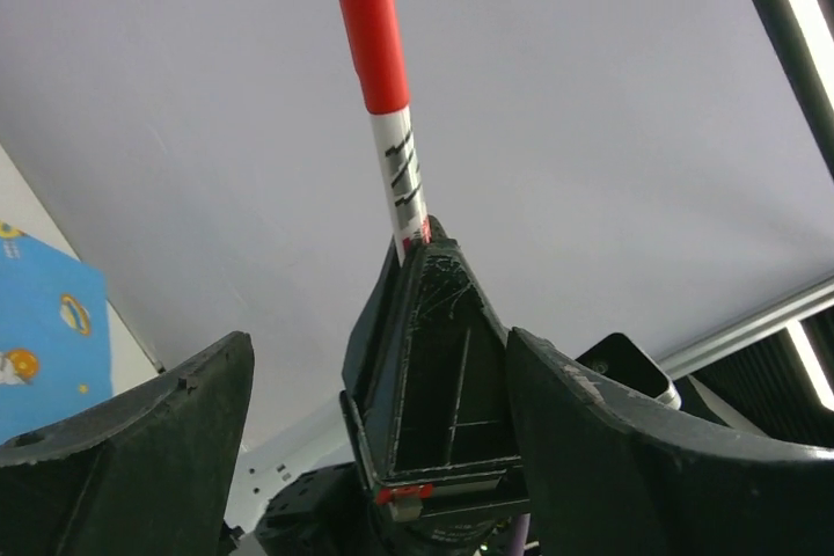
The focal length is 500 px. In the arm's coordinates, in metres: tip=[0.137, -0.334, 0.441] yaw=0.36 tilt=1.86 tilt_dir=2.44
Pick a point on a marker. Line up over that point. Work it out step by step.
Marker: at (385, 35)
Where the gripper would land: (378, 342)
Offset right in the image ≈ -0.067 m
Offset up in the image ≈ -0.019 m (measured parallel to the ground, though from here the point appears above the landing spot)
Image right, in the arm's axes = (cos(yaw), sin(yaw)) = (cos(0.36), sin(0.36)) = (0.936, 0.352)
Image up, in the arm's axes = (-sin(yaw), cos(yaw)) = (-0.352, 0.936)
Move = offset right × image right + offset up × image up = -0.067 × (0.936, 0.352) + (-0.019) × (-0.352, 0.936) = (-0.056, -0.041) m
New position = tip + move = (0.137, -0.334) + (-0.056, -0.041) = (0.081, -0.375) m
Distance to move = √((-0.056)² + (-0.041)²) = 0.069 m
Lined up to begin with (within 0.02 m)? 0.069 ≥ 0.02, so no
